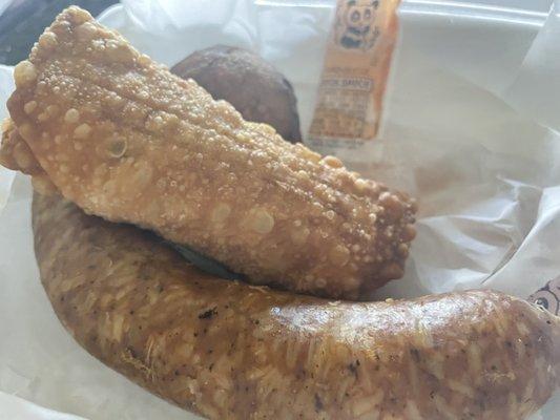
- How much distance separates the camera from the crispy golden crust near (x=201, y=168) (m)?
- 0.315 meters
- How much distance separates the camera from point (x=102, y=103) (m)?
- 0.314 meters
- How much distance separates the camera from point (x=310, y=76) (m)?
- 0.404 meters
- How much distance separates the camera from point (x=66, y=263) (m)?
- 0.330 meters
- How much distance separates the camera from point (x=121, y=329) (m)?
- 0.313 meters
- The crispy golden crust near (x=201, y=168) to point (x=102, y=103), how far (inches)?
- 1.3 inches
